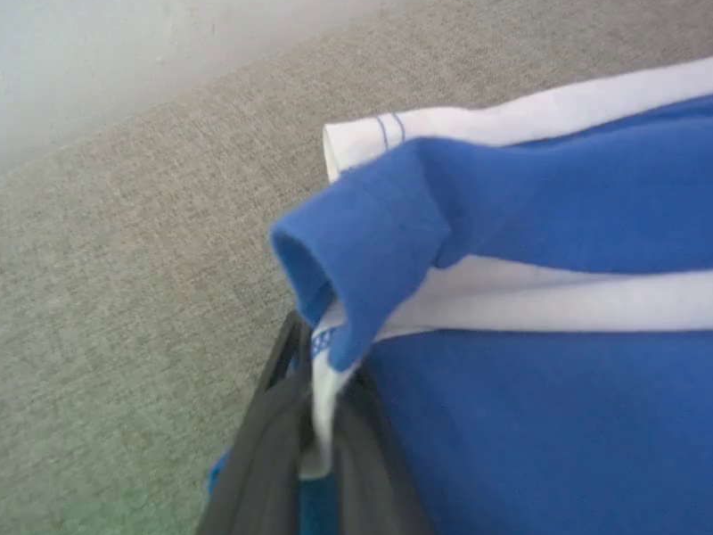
Estimate how far from the lens the spot at (569,26) is. Measure in cm. Answer in a sentence. Answer: The z-distance from the camera to the spot at (569,26) is 15.8 centimetres.
Based on this photo, what's the distance between the spot at (109,423) and the spot at (133,414)? Measure in cm. Answer in a sentence. Answer: The distance of the spot at (109,423) from the spot at (133,414) is about 0.6 centimetres.
Between the spot at (109,423) and the spot at (101,79), which is further from where the shot was taken? Answer in a sentence. Answer: Ranking the spot at (101,79) and the spot at (109,423) by depth, the farther comes out as the spot at (101,79).
Distance of the spot at (229,35) from the lens? Measure in cm. Answer in a sentence. Answer: The depth of the spot at (229,35) is 24.0 centimetres.
How far does the spot at (133,414) lie from the point of view of this shot? Measure in cm. Answer in a sentence. Answer: From where the picture was taken, the spot at (133,414) is about 9.7 centimetres away.
